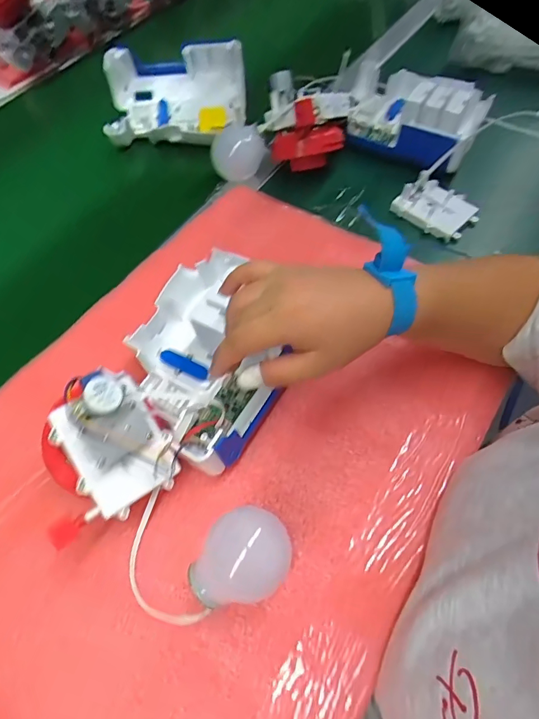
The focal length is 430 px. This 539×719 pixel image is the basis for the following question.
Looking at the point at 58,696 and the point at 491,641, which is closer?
the point at 491,641

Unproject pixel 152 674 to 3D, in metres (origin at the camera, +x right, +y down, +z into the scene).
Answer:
(-0.079, 0.212, 0.292)

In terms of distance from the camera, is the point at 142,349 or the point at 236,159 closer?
the point at 142,349

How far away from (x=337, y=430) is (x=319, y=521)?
76 mm

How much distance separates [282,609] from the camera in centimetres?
30.9

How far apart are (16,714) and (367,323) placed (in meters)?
0.341

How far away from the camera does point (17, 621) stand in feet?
1.007

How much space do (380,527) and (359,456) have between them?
0.057 metres

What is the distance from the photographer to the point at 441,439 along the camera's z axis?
1.192 feet

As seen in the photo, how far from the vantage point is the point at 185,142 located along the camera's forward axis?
0.594 meters

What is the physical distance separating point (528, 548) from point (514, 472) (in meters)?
0.055

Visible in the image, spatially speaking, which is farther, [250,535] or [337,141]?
[337,141]

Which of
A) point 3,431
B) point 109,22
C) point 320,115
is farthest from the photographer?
point 109,22

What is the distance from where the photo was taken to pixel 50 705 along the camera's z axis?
28.5 cm

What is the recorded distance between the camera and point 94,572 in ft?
1.054

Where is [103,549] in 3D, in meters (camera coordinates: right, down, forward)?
(-0.126, 0.144, 0.328)

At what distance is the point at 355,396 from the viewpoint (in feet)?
1.248

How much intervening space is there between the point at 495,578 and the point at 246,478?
0.187 metres

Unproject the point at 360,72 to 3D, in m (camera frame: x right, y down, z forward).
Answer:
(0.127, -0.397, 0.601)

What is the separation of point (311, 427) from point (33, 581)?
0.241m

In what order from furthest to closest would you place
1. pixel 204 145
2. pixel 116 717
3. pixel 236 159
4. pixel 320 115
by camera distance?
pixel 204 145 → pixel 236 159 → pixel 320 115 → pixel 116 717

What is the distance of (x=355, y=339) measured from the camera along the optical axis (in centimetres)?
27.6

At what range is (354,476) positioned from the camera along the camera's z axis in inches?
13.96
